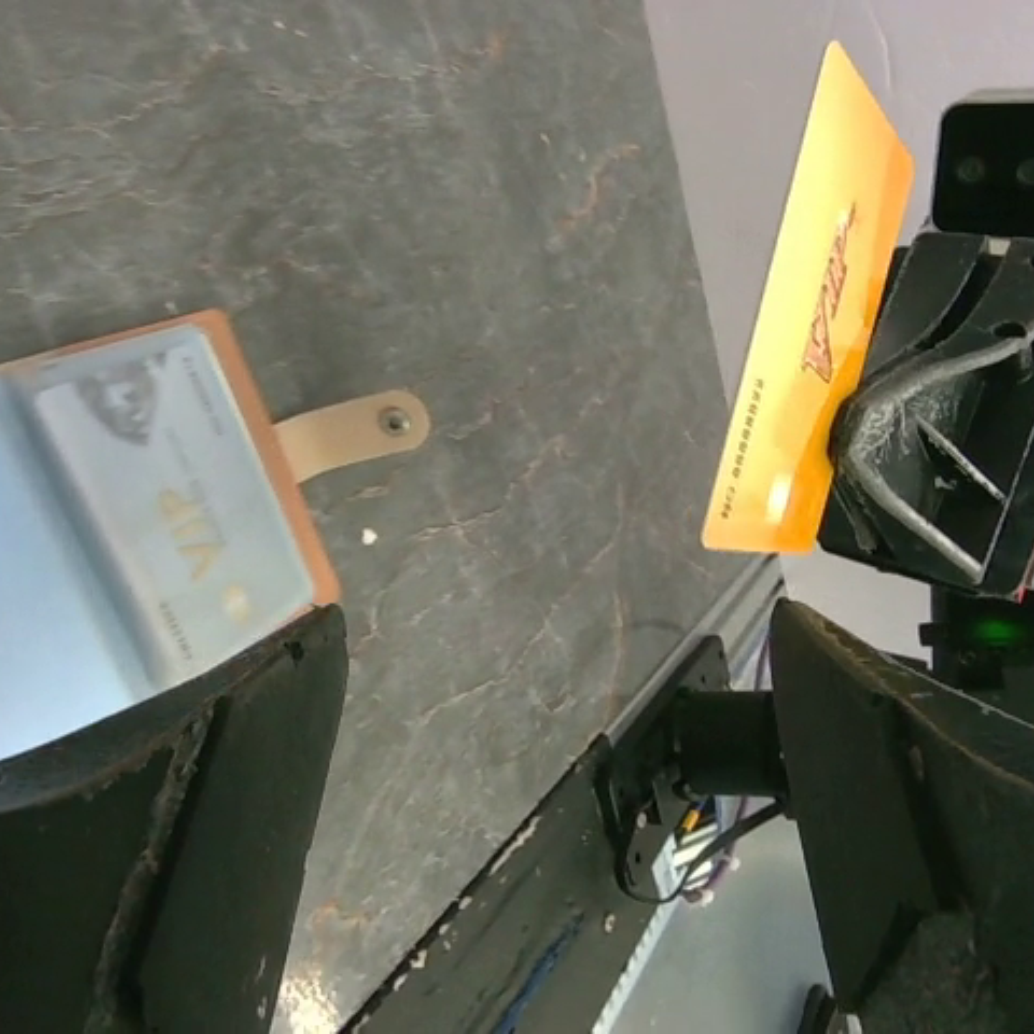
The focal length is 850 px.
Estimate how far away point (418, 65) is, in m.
0.386
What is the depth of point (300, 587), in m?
0.277
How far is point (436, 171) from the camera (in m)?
0.388
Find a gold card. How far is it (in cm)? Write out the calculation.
Pixel: (851, 177)
Edges: (756, 551), (874, 96)
Size in the image = √((874 - 756)² + (551 - 96)²) = 470 px
Physical size ≈ 8.3 cm
Distance from the camera = focal length · physical size / size in the image = 850 · 8.3 / 470 = 15.0 cm
